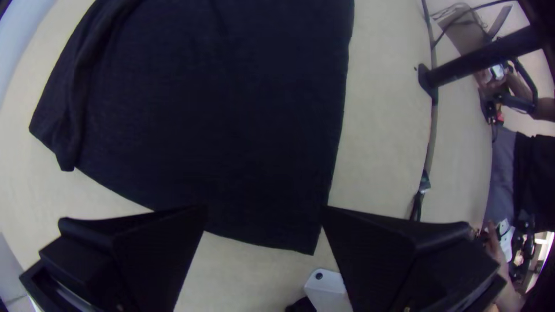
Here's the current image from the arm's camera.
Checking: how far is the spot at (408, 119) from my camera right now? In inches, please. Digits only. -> 8
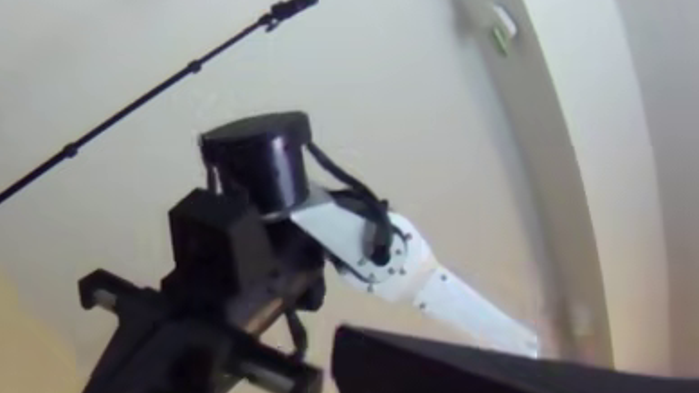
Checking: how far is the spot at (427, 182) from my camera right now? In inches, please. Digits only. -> 88
